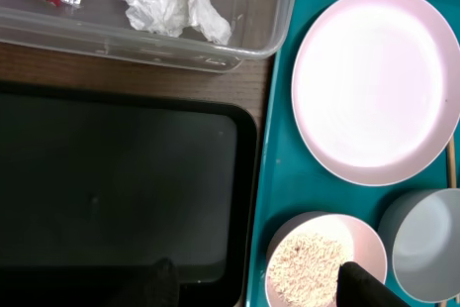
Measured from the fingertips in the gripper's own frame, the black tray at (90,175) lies 14.8cm to the left, 6.2cm down and 17.5cm forward.
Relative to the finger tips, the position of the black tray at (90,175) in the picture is higher.
